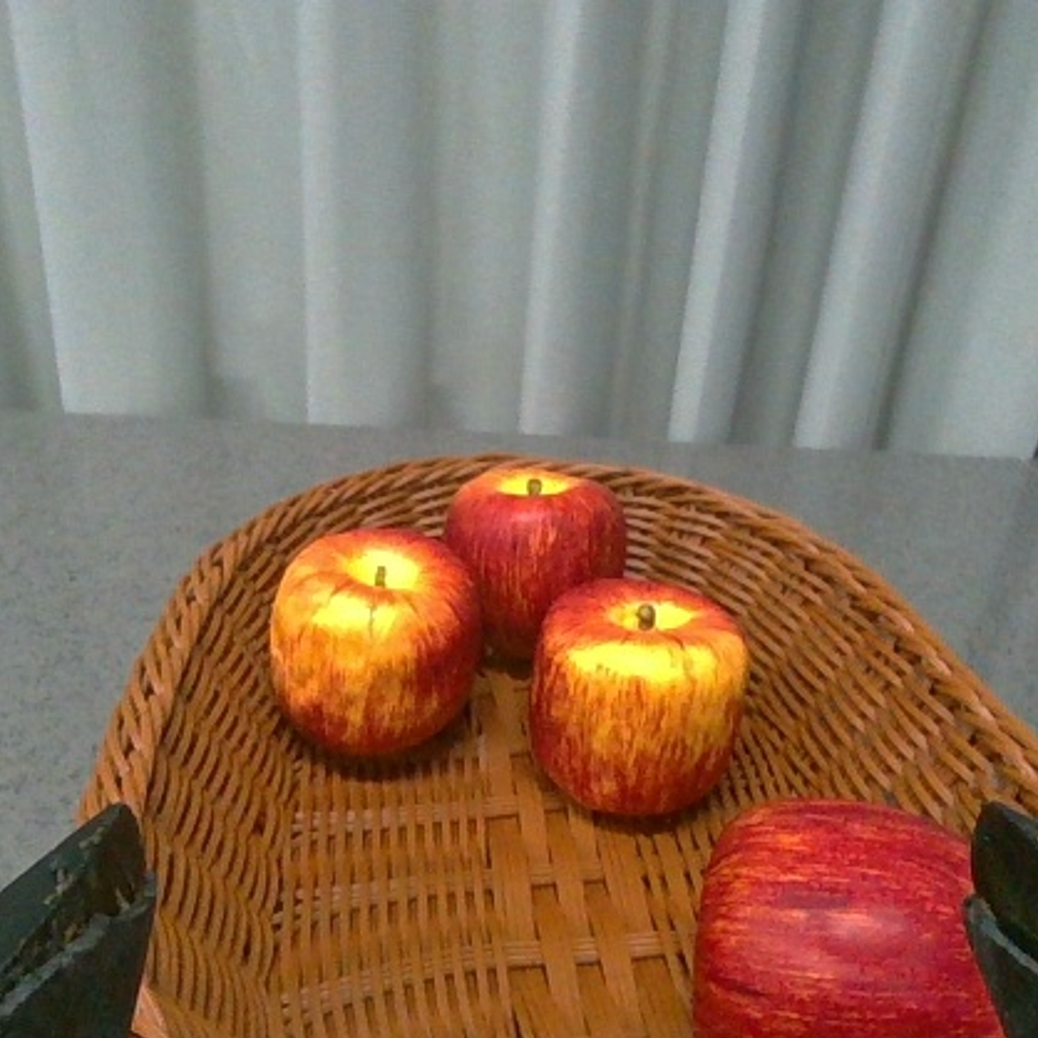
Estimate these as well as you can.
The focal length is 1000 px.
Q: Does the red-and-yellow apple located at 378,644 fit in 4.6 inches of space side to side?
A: yes
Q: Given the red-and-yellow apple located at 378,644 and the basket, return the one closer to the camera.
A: basket
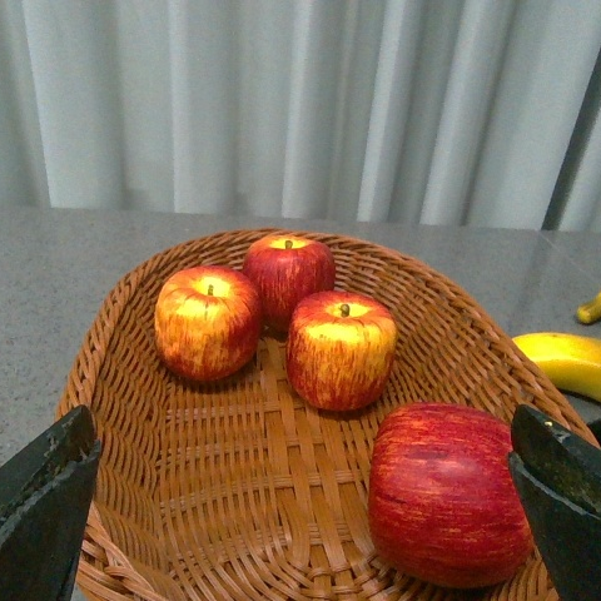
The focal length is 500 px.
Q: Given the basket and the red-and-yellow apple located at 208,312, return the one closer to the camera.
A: basket
